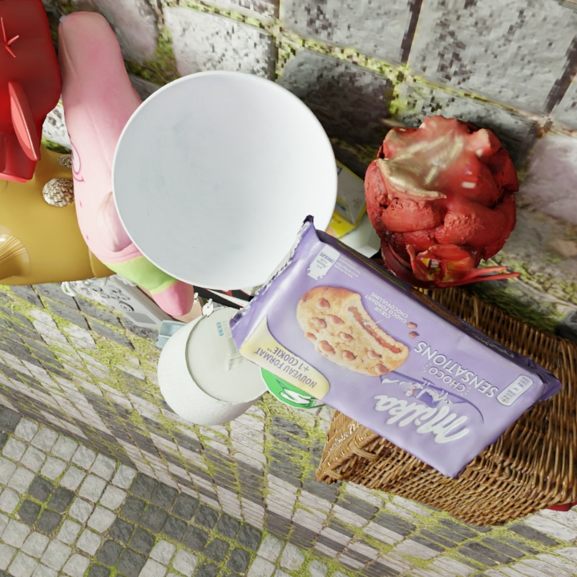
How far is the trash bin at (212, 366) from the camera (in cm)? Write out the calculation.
Edges: (187, 323), (227, 422)
Real size ≈ 12.2 cm
Size in pixels = √((227 − 187)² + (422 − 323)²) = 107 px
Focal length ≈ 740 px
Depth = focal length × real size ÷ size in pixels = 740 × 12.2 ÷ 107 = 84.4 cm
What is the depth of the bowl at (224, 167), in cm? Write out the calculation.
Edges: (112, 180), (337, 180)
Real size ≈ 15.3 cm
Size in pixels = 337 − 112 = 225 px
Depth = focal length × real size ÷ size in pixels = 740 × 15.3 ÷ 225 = 50.3 cm
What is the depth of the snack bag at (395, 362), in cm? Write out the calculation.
Edges: (267, 280), (502, 433)
Real size ≈ 18.3 cm
Size in pixels = √((502 − 267)² + (433 − 280)²) = 280 px
Depth = focal length × real size ÷ size in pixels = 740 × 18.3 ÷ 280 = 48.4 cm
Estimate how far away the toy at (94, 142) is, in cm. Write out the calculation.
Edges: (79, 11), (163, 311)
Real size ≈ 24.1 cm
Size in pixels = √((163 − 79)² + (311 − 11)²) = 312 px
Depth = focal length × real size ÷ size in pixels = 740 × 24.1 ÷ 312 = 57.2 cm
